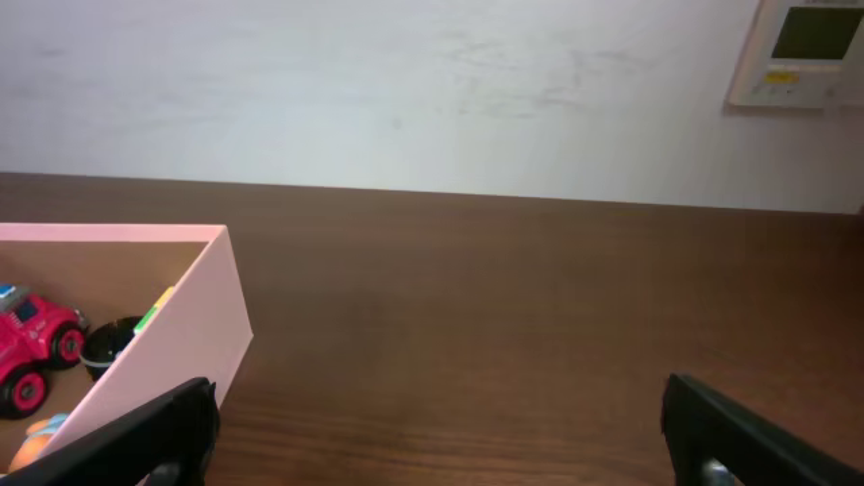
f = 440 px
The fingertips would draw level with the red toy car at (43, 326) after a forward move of 17.5 cm.
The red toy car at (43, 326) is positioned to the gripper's left.
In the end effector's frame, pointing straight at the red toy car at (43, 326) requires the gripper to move down.
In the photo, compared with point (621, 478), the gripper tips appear higher.
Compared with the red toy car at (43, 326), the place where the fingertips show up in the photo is lower.
